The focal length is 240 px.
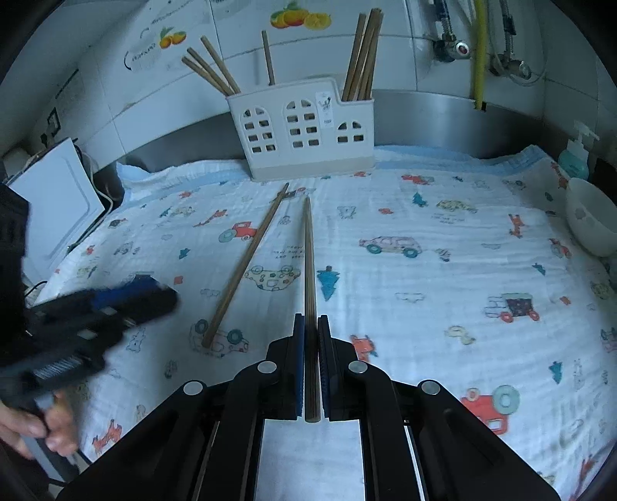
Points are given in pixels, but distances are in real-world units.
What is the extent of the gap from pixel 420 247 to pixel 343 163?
18.1 centimetres

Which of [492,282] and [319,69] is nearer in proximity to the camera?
[492,282]

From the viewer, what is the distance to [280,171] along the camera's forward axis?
33.1cm

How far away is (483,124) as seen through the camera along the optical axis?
289mm

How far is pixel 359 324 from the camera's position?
15.6cm

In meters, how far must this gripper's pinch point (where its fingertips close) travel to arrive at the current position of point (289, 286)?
0.064

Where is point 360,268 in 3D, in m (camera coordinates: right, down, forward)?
(0.043, 0.005, 0.191)

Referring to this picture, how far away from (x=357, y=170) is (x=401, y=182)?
0.228 feet

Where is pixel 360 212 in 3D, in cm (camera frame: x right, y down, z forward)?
(5.7, -5.4, 24.7)

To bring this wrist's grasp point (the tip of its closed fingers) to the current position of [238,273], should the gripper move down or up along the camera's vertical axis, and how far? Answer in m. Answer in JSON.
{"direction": "up", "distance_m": 0.027}

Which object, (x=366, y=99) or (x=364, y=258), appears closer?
(x=364, y=258)

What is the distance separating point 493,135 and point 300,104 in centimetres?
36.7

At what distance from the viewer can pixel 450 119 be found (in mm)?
303

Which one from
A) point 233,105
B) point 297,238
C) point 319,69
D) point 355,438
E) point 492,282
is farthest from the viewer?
point 319,69

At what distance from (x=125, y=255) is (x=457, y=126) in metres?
0.586

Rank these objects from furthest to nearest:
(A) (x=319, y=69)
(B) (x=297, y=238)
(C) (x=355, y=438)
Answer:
(A) (x=319, y=69)
(B) (x=297, y=238)
(C) (x=355, y=438)

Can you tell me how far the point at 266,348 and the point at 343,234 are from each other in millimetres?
127

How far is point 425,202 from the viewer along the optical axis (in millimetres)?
246

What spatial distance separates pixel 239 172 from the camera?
38.1 cm

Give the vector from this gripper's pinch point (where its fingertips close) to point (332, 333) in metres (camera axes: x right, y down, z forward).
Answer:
(0.016, 0.012, 0.025)

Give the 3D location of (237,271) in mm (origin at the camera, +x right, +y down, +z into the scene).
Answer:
(-64, 8, 211)

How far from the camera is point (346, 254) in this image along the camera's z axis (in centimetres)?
20.5

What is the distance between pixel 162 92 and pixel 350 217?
46.2 centimetres

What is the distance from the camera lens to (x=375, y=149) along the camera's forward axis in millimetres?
355

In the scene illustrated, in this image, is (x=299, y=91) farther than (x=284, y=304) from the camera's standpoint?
Yes

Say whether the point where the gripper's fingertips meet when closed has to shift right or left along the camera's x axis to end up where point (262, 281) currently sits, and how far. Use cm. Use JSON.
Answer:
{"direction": "left", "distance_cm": 4.0}

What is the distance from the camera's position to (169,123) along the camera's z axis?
376mm
